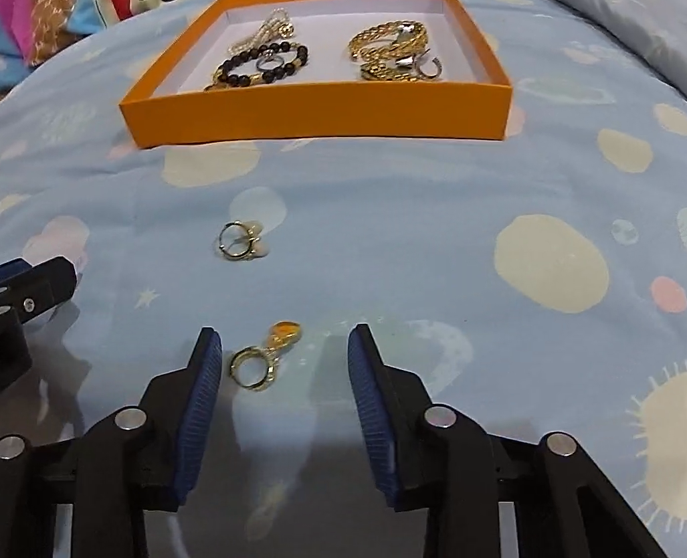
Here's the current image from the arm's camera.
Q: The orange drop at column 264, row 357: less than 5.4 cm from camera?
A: no
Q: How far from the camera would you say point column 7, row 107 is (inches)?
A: 11.4 in
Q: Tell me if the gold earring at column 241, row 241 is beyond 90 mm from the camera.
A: yes
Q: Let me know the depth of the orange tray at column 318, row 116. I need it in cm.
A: 19.3 cm
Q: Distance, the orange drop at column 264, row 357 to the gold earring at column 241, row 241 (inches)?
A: 2.1 in
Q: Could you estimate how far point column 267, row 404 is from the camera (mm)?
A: 125 mm
